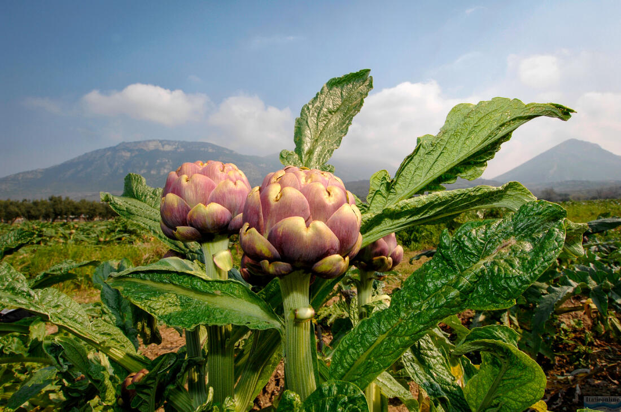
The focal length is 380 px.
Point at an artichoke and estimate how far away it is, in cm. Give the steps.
Location: (299, 224)
Endpoints: (240, 235), (359, 214)
Span in the image = sqrt((359 - 240)^2 + (235 - 214)^2) = 121 px
Real span ≈ 10.0 cm
Depth = focal length * real span / span in the image = 380 * 10.0 / 121 = 31.4 cm
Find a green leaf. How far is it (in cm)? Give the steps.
Location: (455, 286)
Endpoints: (330, 372), (563, 210)
Span in the image = sqrt((563 - 330)^2 + (372 - 210)^2) = 284 px
Real span ≈ 22.2 cm
Depth = focal length * real span / span in the image = 380 * 22.2 / 284 = 29.7 cm
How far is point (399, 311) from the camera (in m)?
0.307
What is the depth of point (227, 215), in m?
0.379
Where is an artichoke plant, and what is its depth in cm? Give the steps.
Location: (211, 227)
Endpoints: (202, 162), (215, 400)
Span in the image = sqrt((215 - 202)^2 + (400 - 162)^2) = 238 px
Real span ≈ 24.5 cm
Depth = focal length * real span / span in the image = 380 * 24.5 / 238 = 39.1 cm
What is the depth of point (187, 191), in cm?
38.3
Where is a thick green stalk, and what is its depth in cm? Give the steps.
Location: (219, 332)
Endpoints: (214, 239), (223, 401)
Span in the image = sqrt((223 - 214)^2 + (401 - 239)^2) = 162 px
Real span ≈ 16.9 cm
Depth = focal length * real span / span in the image = 380 * 16.9 / 162 = 39.6 cm
